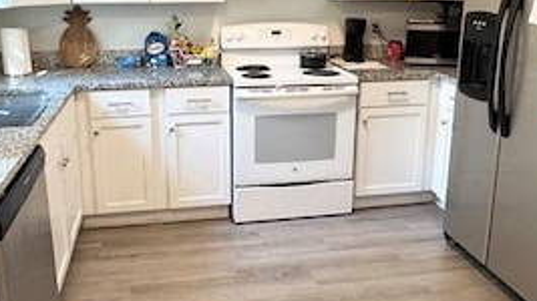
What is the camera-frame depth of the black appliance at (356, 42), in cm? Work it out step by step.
Edge pixels: (355, 17), (353, 63)
Real size parallel to the image plane ≈ 30.9 cm
Size in pixels = √((355 − 353)² + (63 − 17)²) = 46 px
Focal length ≈ 510 px
Depth = focal length × real size / size in pixels = 510 × 30.9 / 46 = 342.6 cm
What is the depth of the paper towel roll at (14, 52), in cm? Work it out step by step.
Edge pixels: (12, 27), (19, 77)
Real size parallel to the image plane ≈ 29.6 cm
Size in pixels = √((19 − 12)² + (77 − 27)²) = 50 px
Depth = focal length × real size / size in pixels = 510 × 29.6 / 50 = 301.9 cm
